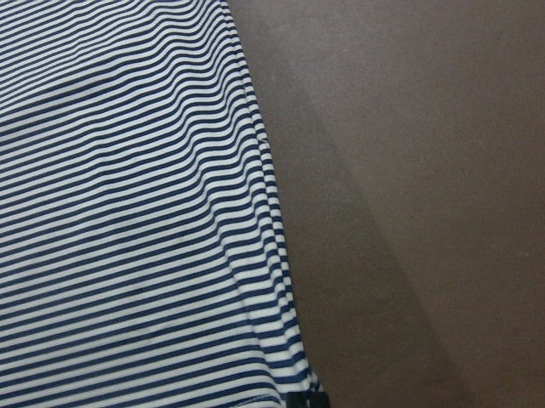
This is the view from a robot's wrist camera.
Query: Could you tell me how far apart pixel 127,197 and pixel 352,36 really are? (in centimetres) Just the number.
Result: 17.1
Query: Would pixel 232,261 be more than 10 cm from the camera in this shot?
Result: yes
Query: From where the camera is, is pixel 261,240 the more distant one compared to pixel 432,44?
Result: no
